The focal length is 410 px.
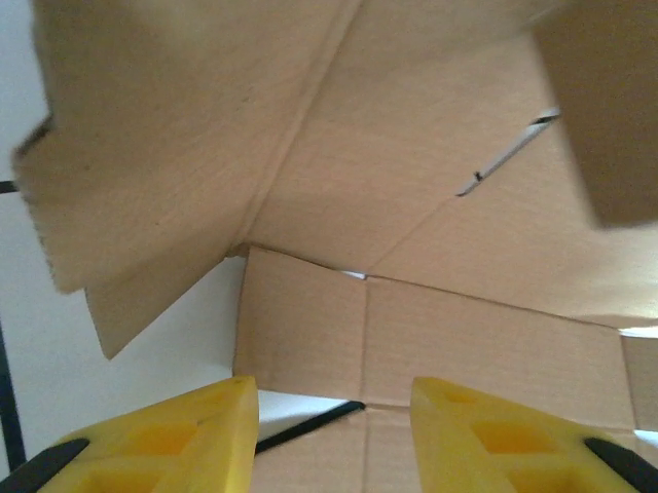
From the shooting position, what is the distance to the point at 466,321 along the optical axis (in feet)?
0.577

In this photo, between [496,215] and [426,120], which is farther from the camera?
[496,215]

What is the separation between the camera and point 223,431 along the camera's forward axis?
2.68 inches

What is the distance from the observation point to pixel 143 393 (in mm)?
122

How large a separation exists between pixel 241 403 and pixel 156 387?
0.059 m

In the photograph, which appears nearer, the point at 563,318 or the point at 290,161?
the point at 290,161

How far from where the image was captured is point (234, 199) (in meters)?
0.106

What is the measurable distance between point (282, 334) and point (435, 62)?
101 millimetres

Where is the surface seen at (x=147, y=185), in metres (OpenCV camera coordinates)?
(-0.031, -0.011, 0.070)

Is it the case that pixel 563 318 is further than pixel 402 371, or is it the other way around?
pixel 563 318

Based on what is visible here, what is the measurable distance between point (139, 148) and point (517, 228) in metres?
0.112

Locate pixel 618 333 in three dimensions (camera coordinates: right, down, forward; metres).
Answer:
(0.153, 0.044, 0.211)

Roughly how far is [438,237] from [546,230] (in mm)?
33

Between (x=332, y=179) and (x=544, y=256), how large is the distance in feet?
0.287

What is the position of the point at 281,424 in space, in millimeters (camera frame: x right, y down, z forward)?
(-15, 58, 134)

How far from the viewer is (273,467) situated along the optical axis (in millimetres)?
130

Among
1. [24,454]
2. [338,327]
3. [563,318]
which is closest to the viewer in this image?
[24,454]

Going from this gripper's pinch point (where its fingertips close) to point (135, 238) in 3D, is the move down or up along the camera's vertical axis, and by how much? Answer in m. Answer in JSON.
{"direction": "up", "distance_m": 0.036}

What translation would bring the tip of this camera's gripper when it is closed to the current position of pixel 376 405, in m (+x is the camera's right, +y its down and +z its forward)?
(0.017, 0.023, 0.055)

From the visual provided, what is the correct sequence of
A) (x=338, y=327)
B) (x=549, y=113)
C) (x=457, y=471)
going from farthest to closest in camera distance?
1. (x=338, y=327)
2. (x=549, y=113)
3. (x=457, y=471)

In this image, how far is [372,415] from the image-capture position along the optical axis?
147mm

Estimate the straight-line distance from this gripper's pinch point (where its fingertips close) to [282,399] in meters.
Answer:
0.049

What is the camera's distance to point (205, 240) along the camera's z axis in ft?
0.369

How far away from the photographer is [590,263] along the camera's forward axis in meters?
0.148

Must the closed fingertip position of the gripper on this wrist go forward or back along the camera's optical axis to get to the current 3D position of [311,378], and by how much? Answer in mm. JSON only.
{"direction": "forward", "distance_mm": 49}

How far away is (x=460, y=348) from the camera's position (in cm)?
17.0
